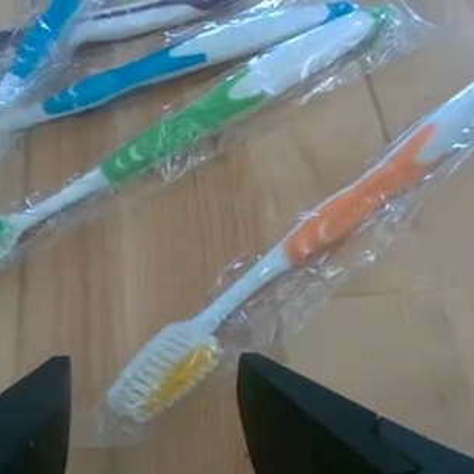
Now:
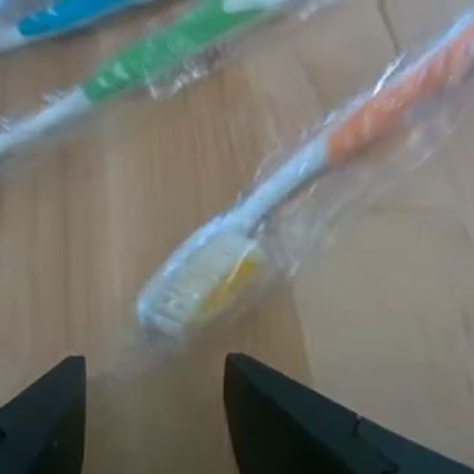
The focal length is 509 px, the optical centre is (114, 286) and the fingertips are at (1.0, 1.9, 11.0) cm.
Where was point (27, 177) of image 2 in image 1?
[51, 251]
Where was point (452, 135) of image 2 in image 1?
[411, 228]
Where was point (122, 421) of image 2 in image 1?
out of view
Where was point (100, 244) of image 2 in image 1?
[116, 318]
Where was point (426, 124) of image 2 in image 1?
[385, 222]
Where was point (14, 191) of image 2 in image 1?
[39, 266]
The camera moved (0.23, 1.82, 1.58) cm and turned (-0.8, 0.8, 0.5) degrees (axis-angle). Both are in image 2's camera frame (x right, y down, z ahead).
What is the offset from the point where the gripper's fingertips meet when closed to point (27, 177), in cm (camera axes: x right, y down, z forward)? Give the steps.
Match in image 1: (51, 251)
Lens distortion: small
Corrected for the turn = (51, 251) rotated by (0.8, -0.8, -0.5) degrees = (43, 244)
Parallax in y = 244 − 177 = 67 px
Pixels from centre = 244 − 286 = -42 px
Depth = (focal length × move down − pixels from centre × move ahead) / parallax = (509 × 1.82 − (-42) × 1.58) / 67 = (926.38 − (-66.36)) / 67 = 992.74 / 67 = 14.8 cm
Right of the camera = (x − centre x) × depth / focal length = (27 − 114) × 14.8 / 509 = -2.5 cm
Down from the camera = (y − centre y) × depth / focal length = (177 − 286) × 14.8 / 509 = -3.2 cm
From the fingertips = (right, down, depth) − fingertips = (-2.5, -3.2, 14.8) − (1.0, 1.9, 11.0) = (-3.5, -5.1, 3.8) cm
If I closed now, would that point be between the fingertips? no
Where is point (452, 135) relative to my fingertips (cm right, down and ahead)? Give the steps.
Match in image 1: (411, 228)
Lens distortion: small
Corrected for the turn = (411, 228) rotated by (0.8, -0.8, -0.5) degrees = (402, 219)
Parallax in y = 219 − 135 = 84 px
Pixels from centre = 219 − 286 = -67 px
Depth = (focal length × move down − pixels from centre × move ahead) / parallax = (509 × 1.82 − (-67) × 1.58) / 84 = (926.38 − (-105.86)) / 84 = 1032.24 / 84 = 12.3 cm
Right of the camera = (x − centre x) × depth / focal length = (452 − 114) × 12.3 / 509 = 8.2 cm
Down from the camera = (y − centre y) × depth / focal length = (135 − 286) × 12.3 / 509 = -3.6 cm
From the fingertips = (right, down, depth) − fingertips = (8.2, -3.6, 12.3) − (1.0, 1.9, 11.0) = (7.2, -5.5, 1.3) cm
If I closed now, would that point be between the fingertips? no
